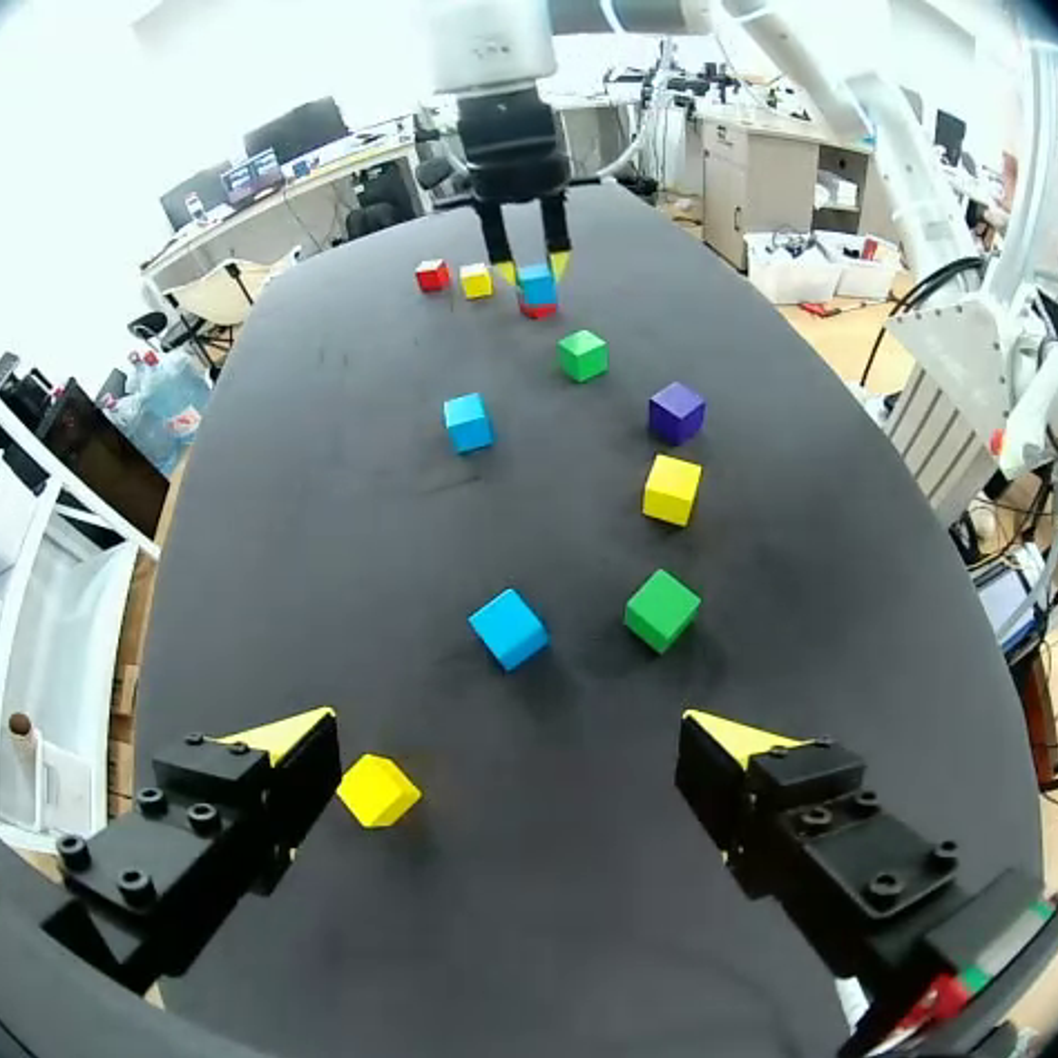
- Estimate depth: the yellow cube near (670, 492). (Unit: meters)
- Its depth is about 0.277 m.
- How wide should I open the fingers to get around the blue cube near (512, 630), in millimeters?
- Probably around 31 mm.
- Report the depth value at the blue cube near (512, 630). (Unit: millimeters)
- Close to 254 mm.
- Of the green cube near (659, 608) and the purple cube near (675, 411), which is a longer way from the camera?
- The purple cube.
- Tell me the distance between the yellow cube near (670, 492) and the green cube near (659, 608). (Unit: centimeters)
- Roughly 7.7 cm.
